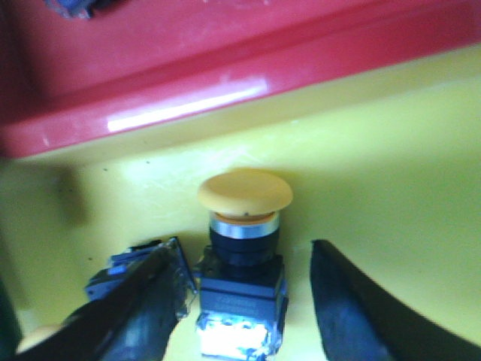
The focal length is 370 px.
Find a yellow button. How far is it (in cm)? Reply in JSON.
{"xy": [244, 193], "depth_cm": 14.6}
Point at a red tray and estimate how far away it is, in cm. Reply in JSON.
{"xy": [151, 62], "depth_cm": 16.7}
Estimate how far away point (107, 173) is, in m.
0.184
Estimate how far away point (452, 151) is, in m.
0.148
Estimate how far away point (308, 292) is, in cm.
17.6
